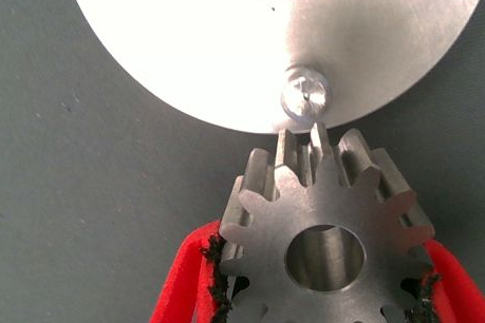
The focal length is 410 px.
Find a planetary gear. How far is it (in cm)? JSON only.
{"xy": [324, 253], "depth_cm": 8.8}
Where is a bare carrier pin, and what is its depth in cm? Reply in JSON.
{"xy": [304, 92], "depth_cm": 12.7}
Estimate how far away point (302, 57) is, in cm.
13.0
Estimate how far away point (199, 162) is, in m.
0.147
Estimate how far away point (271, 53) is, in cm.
12.9
